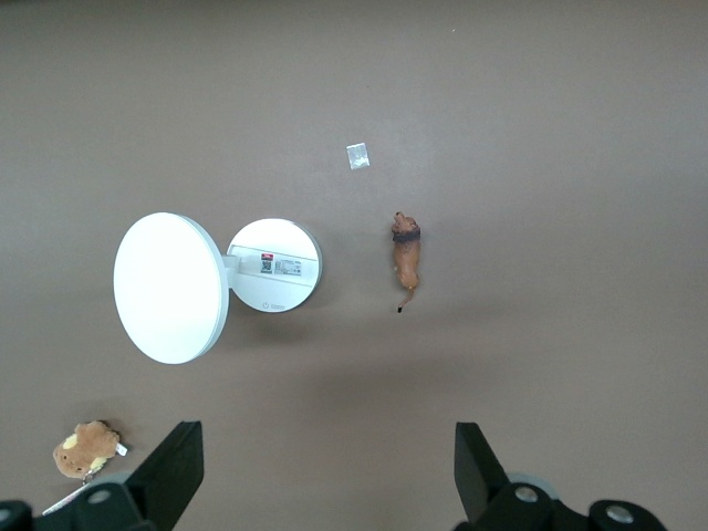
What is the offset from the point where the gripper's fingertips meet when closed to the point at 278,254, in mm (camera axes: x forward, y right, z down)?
(378, -90, -82)

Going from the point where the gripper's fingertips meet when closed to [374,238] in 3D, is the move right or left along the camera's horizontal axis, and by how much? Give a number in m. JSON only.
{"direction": "right", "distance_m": 0.033}

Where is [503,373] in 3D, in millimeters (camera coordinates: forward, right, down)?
(578, 198, 139)

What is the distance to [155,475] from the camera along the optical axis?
0.115 m

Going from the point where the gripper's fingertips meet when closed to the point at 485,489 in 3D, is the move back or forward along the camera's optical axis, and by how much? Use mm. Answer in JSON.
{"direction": "back", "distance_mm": 50}

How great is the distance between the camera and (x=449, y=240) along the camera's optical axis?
56.2 centimetres

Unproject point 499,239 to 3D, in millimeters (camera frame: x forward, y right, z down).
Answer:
(559, 185, -40)

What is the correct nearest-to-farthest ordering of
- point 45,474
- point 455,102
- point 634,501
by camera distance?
1. point 455,102
2. point 634,501
3. point 45,474

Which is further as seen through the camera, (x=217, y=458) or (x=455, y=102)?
(x=217, y=458)

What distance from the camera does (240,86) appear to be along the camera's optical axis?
1.810ft

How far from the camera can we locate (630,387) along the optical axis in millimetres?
573

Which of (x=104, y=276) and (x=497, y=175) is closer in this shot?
(x=497, y=175)

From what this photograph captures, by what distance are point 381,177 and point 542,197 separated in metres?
0.210

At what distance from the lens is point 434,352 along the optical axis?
57.9 centimetres

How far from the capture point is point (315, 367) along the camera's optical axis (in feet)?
1.933

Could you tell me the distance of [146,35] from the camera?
21.63 inches

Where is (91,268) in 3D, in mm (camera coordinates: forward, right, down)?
(587, -368, -3)

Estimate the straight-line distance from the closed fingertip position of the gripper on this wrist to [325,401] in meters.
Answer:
0.447

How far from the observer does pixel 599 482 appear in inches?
23.19

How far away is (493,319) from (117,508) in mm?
529

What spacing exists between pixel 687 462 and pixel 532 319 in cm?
29.4

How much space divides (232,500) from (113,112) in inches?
22.21

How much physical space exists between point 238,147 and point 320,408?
370 millimetres

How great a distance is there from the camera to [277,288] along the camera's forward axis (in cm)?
54.5

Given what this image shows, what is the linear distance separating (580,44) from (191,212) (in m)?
0.540

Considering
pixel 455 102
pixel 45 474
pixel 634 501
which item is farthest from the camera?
pixel 45 474

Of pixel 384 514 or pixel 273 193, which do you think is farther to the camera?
pixel 384 514
